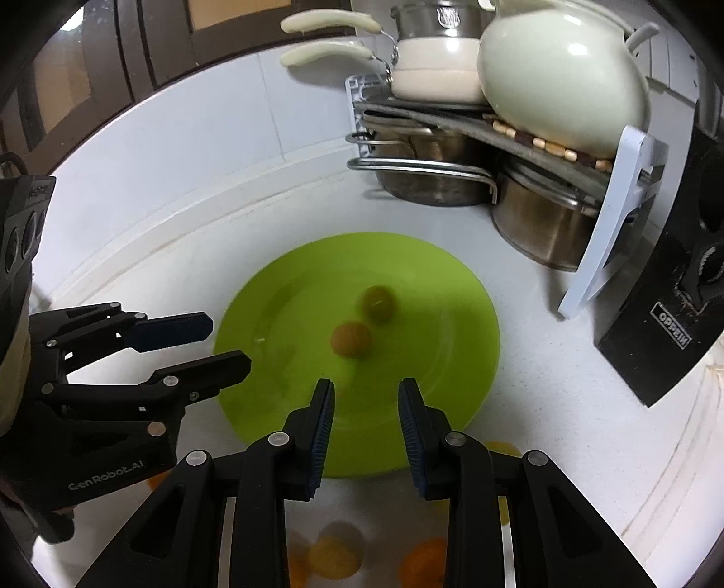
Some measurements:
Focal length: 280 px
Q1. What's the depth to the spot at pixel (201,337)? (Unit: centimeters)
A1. It's 15.2 centimeters away.

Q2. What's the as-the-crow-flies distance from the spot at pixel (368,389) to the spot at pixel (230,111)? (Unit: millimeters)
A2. About 421 millimeters, straight-line.

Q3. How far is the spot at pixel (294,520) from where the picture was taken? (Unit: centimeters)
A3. The depth is 13.2 centimeters.

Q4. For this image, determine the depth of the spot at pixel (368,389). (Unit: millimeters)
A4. That's 183 millimeters.

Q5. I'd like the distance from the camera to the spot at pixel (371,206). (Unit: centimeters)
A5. 35.0 centimeters from the camera.

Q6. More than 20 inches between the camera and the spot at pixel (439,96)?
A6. No.

